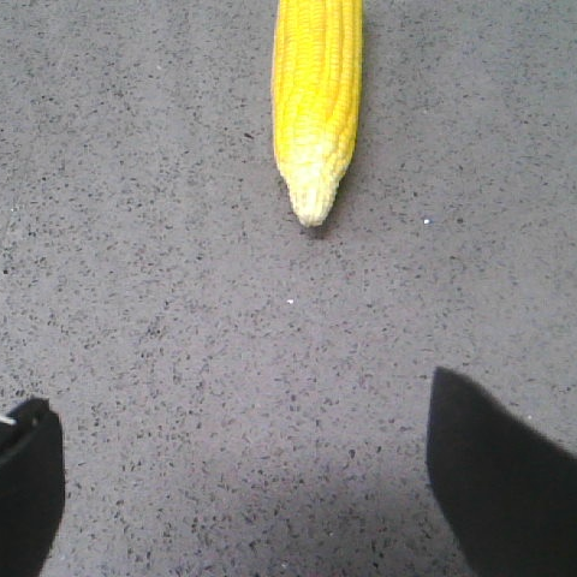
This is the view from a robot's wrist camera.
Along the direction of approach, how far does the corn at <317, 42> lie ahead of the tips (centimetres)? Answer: Close to 25 cm.
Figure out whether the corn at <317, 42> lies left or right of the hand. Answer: Confirmed: right.
